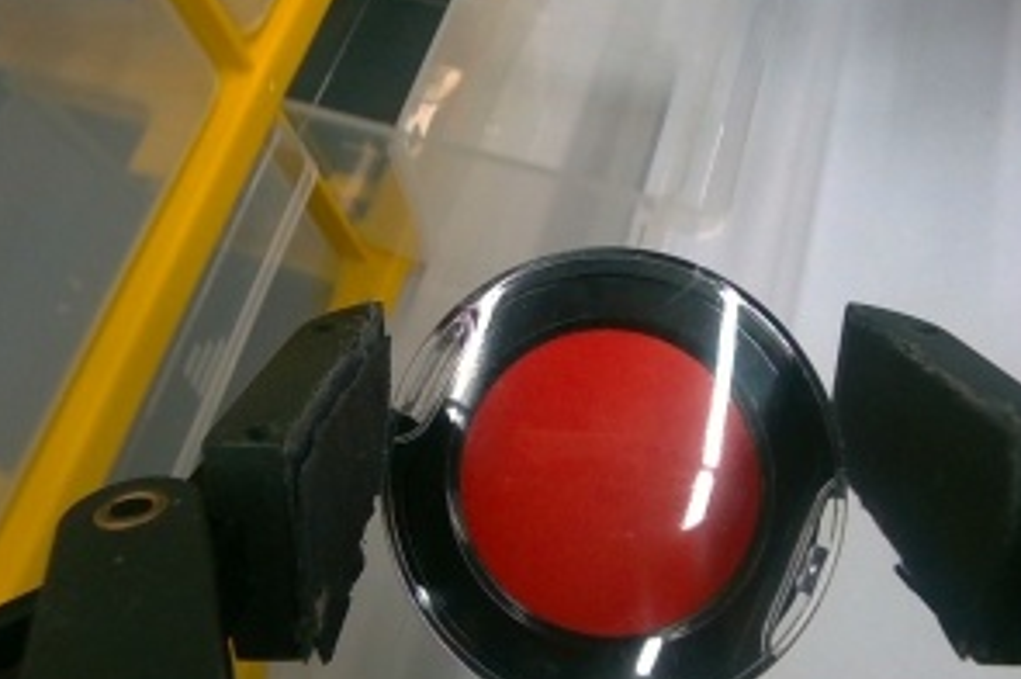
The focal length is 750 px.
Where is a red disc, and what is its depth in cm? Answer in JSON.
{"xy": [610, 472], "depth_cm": 8.6}
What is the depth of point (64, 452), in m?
0.133
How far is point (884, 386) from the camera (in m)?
0.088
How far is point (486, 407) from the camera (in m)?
0.089
